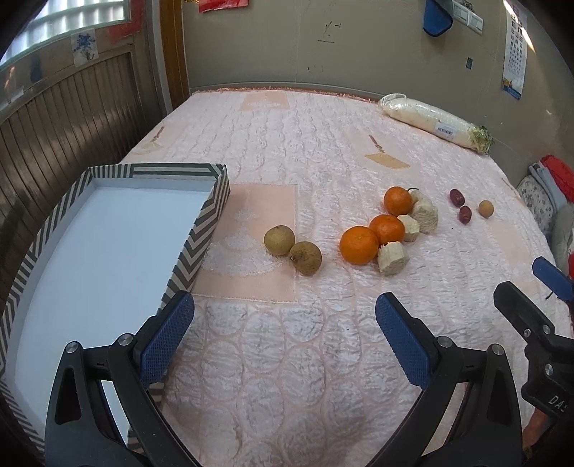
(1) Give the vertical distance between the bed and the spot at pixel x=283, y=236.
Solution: 2.0 centimeters.
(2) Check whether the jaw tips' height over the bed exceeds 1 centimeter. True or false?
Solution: True.
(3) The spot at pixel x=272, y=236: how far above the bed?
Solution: 2.0 centimeters.
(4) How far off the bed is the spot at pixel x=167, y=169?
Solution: 3.0 centimeters.
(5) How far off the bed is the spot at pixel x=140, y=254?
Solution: 0.0 centimeters.
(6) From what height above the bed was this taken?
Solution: 15.4 centimeters.
